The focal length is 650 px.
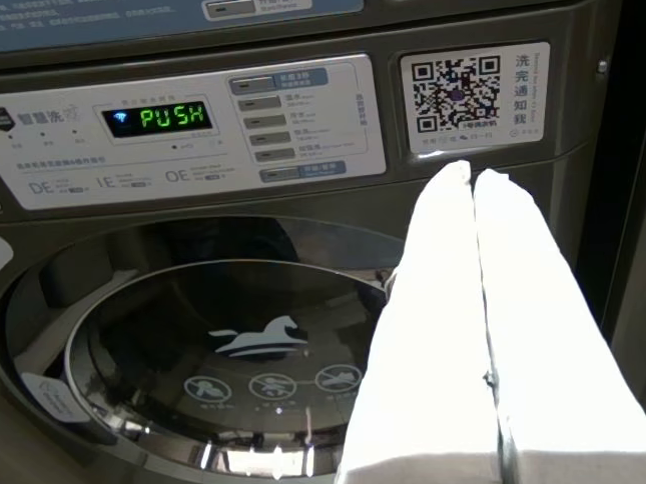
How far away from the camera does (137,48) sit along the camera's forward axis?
1.408ft

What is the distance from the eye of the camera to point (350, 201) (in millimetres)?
527

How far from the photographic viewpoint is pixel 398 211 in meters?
0.537

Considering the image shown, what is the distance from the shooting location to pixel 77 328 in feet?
2.305

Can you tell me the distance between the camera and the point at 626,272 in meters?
0.637

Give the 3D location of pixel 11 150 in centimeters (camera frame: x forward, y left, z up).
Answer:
(50.2, 22.0, 6.6)

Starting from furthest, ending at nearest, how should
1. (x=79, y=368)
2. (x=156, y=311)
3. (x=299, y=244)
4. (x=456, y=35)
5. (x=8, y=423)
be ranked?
(x=8, y=423)
(x=79, y=368)
(x=156, y=311)
(x=299, y=244)
(x=456, y=35)

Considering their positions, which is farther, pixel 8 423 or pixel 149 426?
pixel 8 423

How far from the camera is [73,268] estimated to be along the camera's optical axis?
24.39 inches

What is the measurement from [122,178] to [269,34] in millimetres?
171

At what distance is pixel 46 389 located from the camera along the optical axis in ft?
2.565

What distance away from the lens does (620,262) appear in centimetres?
64.0

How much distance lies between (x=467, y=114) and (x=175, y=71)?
0.662 ft

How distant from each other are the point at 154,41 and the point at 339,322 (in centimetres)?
35.4

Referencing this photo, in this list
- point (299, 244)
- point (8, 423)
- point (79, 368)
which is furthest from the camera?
point (8, 423)

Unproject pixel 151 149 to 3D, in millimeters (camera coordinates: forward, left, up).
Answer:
(491, 120, 67)

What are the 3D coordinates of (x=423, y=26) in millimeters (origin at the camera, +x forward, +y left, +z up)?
(413, -65, 139)

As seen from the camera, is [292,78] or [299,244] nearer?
[292,78]

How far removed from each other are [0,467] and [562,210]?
2.811 ft

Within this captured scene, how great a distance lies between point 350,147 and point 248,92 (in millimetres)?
83

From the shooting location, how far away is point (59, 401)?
798mm

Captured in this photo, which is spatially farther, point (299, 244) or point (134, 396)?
point (134, 396)

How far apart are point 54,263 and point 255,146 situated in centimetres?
24.4
